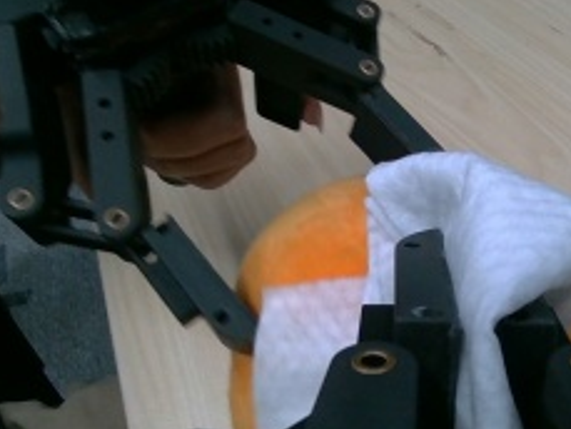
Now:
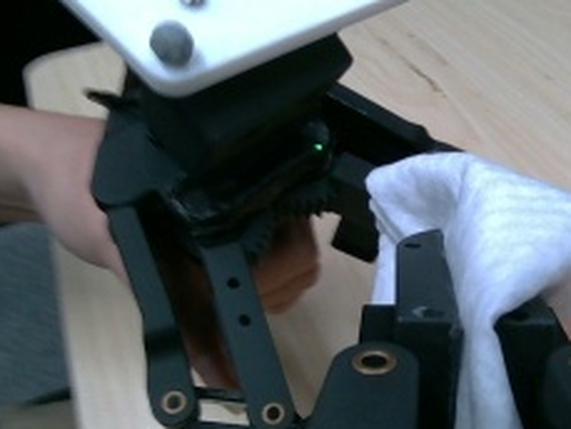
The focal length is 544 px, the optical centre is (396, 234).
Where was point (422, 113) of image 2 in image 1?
[428, 78]
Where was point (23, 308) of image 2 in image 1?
[99, 309]
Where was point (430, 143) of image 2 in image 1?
moved
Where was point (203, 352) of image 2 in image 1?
moved
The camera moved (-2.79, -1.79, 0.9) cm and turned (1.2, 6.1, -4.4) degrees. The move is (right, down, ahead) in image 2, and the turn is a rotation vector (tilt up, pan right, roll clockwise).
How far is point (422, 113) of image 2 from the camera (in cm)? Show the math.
Same point in image 1: (428, 78)
Lens distortion: small
With the camera's turn undone = (428, 78) rotated by (-1.2, -6.1, 4.4) degrees = (381, 91)
Parallax in x = 381 - 422 = -41 px
Pixels from centre = 381 - 396 = -15 px
Depth = (focal length × move right - pixels from centre × move ahead) / parallax = (544 × (-2.79) - (-15) × 0.9) / (-41) = (-1517.76 - (-13.5)) / (-41) = -1504.26 / (-41) = 36.7 cm
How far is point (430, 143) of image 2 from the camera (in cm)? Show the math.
Same point in image 1: it moved, so can't triangulate
Estimated depth ≈ 18.0 cm
